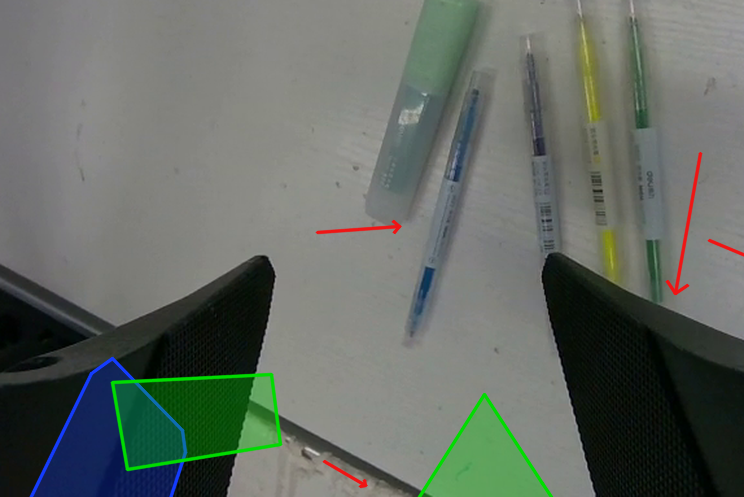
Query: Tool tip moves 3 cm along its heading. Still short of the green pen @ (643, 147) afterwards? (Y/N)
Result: Y.
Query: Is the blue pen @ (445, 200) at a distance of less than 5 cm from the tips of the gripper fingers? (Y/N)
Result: N.
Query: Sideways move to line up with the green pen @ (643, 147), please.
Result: 9.8 cm right.
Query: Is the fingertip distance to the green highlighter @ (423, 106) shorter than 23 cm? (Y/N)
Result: Y.
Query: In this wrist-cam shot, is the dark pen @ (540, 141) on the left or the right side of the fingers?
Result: Right.
